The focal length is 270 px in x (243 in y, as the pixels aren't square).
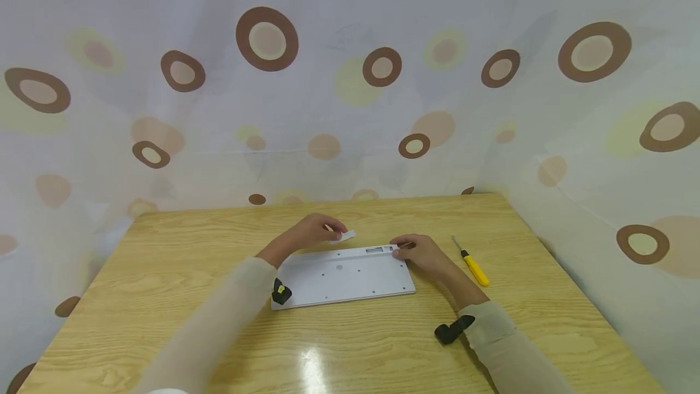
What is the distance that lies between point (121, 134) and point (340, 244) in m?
0.517

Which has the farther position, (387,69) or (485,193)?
(485,193)

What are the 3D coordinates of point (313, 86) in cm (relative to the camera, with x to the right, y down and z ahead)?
(-5.8, -23.7, 52.0)

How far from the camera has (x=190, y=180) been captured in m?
0.645

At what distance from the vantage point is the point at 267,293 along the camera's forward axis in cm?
43.1

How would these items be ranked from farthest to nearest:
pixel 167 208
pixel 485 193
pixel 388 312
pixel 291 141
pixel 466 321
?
1. pixel 485 193
2. pixel 167 208
3. pixel 291 141
4. pixel 388 312
5. pixel 466 321

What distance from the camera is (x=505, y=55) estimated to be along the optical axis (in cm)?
51.3

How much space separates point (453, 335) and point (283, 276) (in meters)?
0.331

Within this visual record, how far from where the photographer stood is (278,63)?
483mm

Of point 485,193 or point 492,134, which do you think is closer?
point 492,134

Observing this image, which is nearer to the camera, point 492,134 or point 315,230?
point 315,230

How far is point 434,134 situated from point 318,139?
265 millimetres

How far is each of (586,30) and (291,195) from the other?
681 mm

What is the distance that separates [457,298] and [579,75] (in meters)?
0.497

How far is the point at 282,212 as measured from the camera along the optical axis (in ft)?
2.369

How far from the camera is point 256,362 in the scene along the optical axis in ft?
1.472

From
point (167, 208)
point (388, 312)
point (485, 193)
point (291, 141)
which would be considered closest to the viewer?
point (388, 312)

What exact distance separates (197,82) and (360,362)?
1.973 feet

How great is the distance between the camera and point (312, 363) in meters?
0.438

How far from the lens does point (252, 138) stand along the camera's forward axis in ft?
1.924

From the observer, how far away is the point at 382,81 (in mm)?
524

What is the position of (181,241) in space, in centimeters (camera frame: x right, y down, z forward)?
(-38.9, 11.5, 65.0)

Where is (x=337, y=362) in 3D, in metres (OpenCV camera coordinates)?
(-0.009, 0.295, 0.439)
